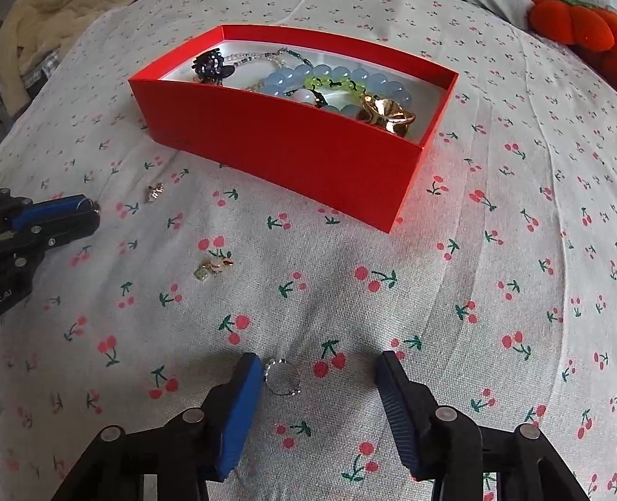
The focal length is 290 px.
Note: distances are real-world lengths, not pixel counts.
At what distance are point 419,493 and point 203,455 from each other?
0.281 feet

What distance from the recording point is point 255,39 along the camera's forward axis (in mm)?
174

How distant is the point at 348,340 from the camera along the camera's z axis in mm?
115

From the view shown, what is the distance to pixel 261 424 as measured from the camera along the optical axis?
0.321ft

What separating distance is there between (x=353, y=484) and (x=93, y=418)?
119 millimetres

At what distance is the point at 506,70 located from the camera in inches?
9.28

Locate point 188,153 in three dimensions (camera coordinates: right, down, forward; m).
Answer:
(-0.077, -0.064, 0.172)

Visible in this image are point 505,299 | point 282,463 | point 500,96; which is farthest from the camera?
point 500,96

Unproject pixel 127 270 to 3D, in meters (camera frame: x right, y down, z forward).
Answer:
(-0.097, 0.008, 0.135)

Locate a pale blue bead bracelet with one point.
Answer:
(342, 81)

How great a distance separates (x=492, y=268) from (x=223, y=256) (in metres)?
0.134

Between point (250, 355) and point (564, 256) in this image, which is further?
point (564, 256)

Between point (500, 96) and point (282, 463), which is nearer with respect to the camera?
point (282, 463)

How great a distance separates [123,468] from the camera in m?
0.048

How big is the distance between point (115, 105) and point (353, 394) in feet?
0.965

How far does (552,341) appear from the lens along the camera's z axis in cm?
10.7

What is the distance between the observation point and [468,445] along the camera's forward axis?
0.054 meters

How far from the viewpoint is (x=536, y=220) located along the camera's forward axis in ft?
0.472

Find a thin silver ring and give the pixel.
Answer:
(281,377)
